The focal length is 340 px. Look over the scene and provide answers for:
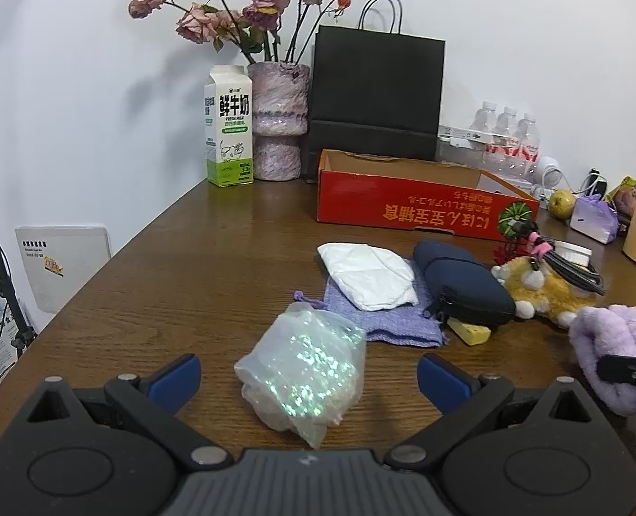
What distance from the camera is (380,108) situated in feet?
1.985

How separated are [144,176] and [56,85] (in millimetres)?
414

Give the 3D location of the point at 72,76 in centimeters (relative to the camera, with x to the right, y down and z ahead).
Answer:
(-65.1, -49.9, 63.4)

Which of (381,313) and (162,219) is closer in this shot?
(381,313)

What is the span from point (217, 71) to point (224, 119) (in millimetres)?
100

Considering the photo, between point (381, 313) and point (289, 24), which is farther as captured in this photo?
point (289, 24)

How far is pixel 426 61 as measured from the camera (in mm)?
555

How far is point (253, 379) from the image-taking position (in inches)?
5.54

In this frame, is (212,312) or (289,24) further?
(289,24)

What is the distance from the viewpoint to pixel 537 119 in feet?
2.267

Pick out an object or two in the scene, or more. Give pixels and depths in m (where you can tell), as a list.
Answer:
- navy zip case (462,283): 0.250 m
- lilac pouch (385,320): 0.245 m
- yellow block (471,334): 0.230 m
- crumpled iridescent plastic bag (307,361): 0.143 m
- open red cardboard box (403,197): 0.428 m
- lilac roll (608,334)

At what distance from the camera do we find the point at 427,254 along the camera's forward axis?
31.1 centimetres

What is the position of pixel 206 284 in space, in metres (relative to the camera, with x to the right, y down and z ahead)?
(-0.101, 0.023, 0.296)

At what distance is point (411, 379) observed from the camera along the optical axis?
0.665 ft

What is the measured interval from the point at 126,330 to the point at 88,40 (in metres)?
0.860

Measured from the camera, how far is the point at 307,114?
62.3cm

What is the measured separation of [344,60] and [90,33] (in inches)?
26.42

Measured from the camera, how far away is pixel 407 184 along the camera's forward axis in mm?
420
